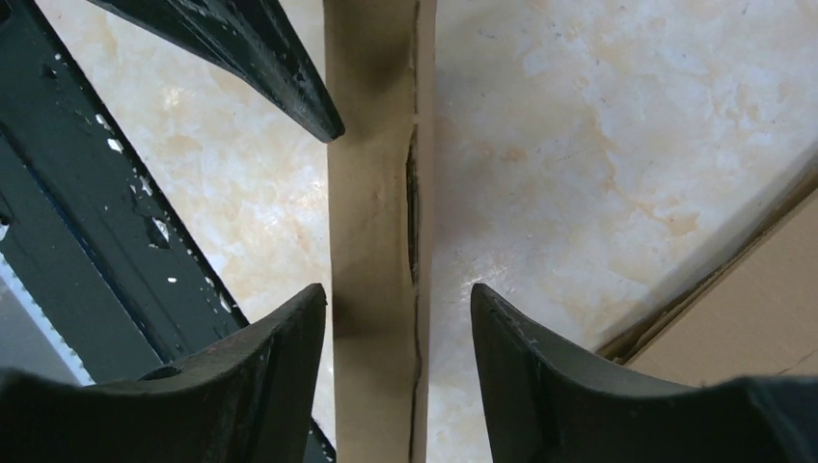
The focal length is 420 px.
With col = 1 - int(2 * x / width), which index would the plain brown corrugated paper box @ (742, 332) get, column 1 or column 0?
A. column 0
B. column 1
A.
Suppose the image is cut down the middle and the two halves trade places. Would the part of the plain brown corrugated paper box @ (742, 332) then sit in the right-hand half?
A. yes
B. no
B.
